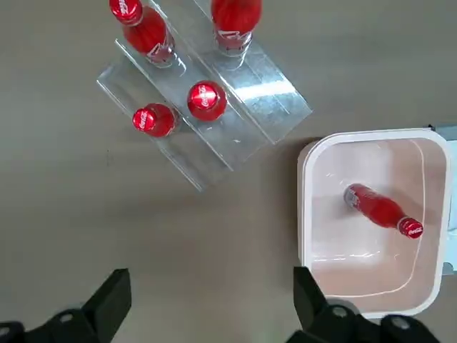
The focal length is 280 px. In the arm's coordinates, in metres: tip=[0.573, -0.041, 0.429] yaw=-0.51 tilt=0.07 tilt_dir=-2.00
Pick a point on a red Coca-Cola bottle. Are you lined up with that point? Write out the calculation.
Red Coca-Cola bottle: at (235, 17)
Going straight down, the gripper lands at: (224, 162)
Error right in the image ≈ 0.016 m
Error up in the image ≈ 0.180 m
Image right, in the arm's axes = (cos(yaw), sin(yaw)) = (cos(-0.51), sin(-0.51)) = (0.873, -0.488)
Image up, in the arm's axes = (-sin(yaw), cos(yaw)) = (0.488, 0.873)
Move = error right * image right + error up * image up = 0.016 * (0.873, -0.488) + 0.180 * (0.488, 0.873) = (0.102, 0.149) m
New position = tip + move = (0.573, -0.041) + (0.102, 0.149) = (0.675, 0.108) m
Length of the move = sqrt(0.102^2 + 0.149^2) = 0.181 m
Lined up (within 0.02 m)? 0.181 >= 0.02, so no
